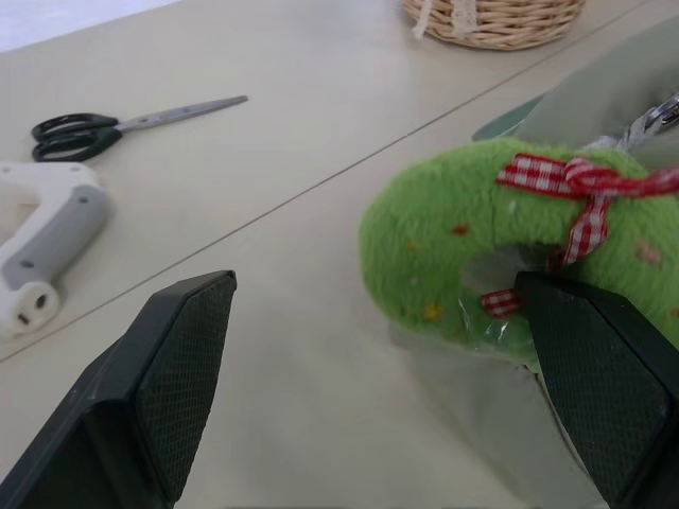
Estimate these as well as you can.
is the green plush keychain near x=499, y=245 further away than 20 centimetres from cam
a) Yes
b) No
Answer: b)
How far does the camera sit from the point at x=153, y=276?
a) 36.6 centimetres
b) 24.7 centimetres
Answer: b)
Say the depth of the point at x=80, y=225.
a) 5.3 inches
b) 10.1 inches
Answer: b)
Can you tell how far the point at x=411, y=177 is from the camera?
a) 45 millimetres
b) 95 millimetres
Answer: b)
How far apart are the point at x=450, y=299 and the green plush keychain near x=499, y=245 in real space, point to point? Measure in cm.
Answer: 1.7 centimetres
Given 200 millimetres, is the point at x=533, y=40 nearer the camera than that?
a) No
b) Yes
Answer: a)
